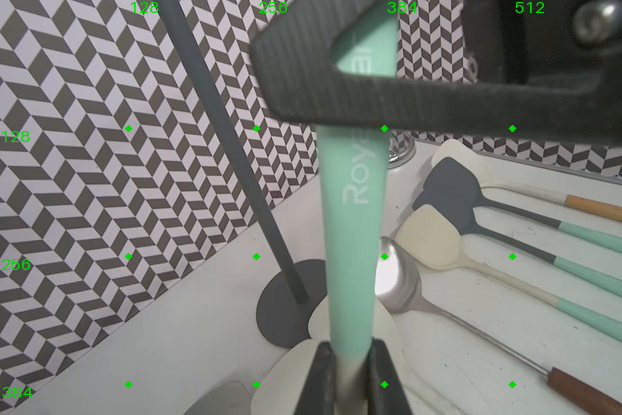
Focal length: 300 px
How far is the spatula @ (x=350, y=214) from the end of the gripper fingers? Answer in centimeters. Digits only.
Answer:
5.1
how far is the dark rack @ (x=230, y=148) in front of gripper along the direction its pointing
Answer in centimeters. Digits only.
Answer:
23.2
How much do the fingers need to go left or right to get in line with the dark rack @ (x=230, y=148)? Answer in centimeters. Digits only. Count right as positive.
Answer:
-11.0
